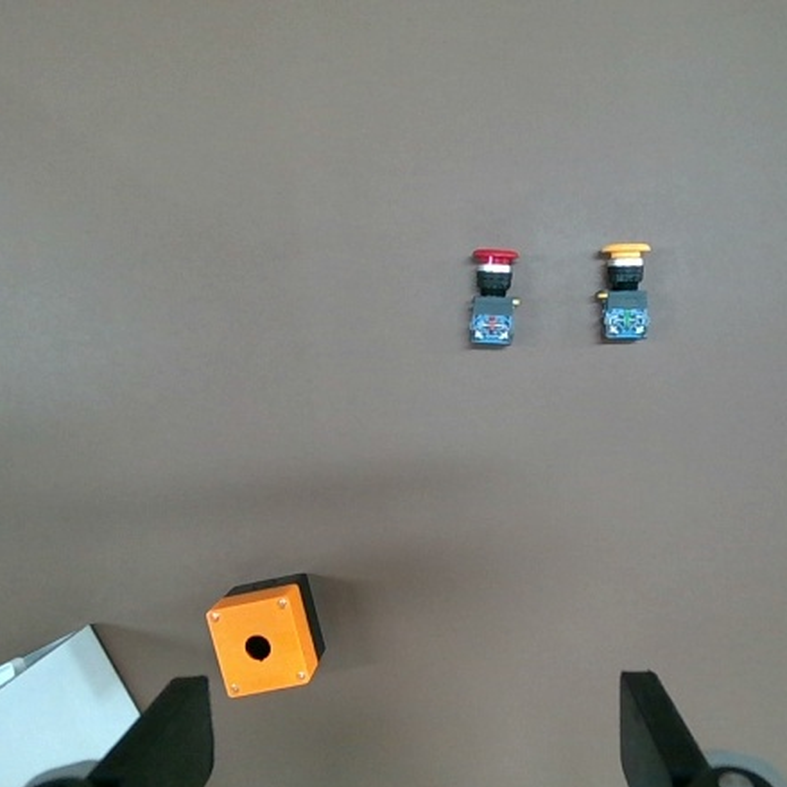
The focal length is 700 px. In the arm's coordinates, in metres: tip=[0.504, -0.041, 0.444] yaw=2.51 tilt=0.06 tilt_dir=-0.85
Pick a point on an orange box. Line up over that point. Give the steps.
Orange box: at (264, 626)
Going straight down, the gripper lands at: (474, 448)
Offset right in the image ≈ -0.172 m
Offset up in the image ≈ -0.139 m
Image right, in the arm's axes = (cos(yaw), sin(yaw)) = (cos(2.51), sin(2.51)) = (-0.807, 0.590)
Image up, in the arm's axes = (-sin(yaw), cos(yaw)) = (-0.590, -0.807)
Move = offset right · image right + offset up · image up = -0.172 · (-0.807, 0.590) + (-0.139) · (-0.590, -0.807) = (0.221, 0.011) m
Goal = tip + move = (0.504, -0.041) + (0.221, 0.011) = (0.725, -0.030) m
Length of the move = √(0.221² + 0.011²) = 0.221 m
Lined up before the move (within 0.02 m)? 0.221 ≥ 0.02, so no
